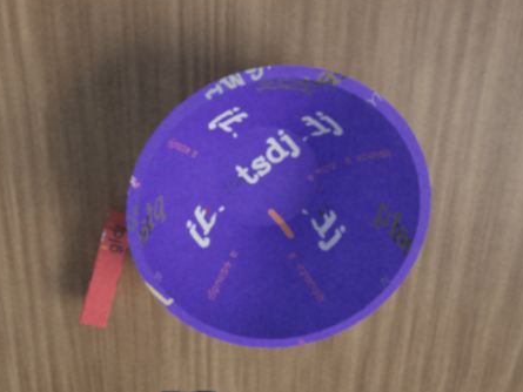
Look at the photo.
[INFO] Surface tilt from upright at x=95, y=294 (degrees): 89
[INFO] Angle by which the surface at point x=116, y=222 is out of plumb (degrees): 0
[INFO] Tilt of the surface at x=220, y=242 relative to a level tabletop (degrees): 49
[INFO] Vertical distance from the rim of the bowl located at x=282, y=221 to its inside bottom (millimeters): 49
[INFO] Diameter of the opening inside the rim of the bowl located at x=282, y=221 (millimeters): 108
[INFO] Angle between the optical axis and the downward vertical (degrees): 22
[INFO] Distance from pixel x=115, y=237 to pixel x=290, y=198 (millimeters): 83
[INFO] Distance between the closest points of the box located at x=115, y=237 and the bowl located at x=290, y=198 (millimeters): 16
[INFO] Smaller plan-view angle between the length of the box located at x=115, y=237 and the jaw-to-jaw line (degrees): 72
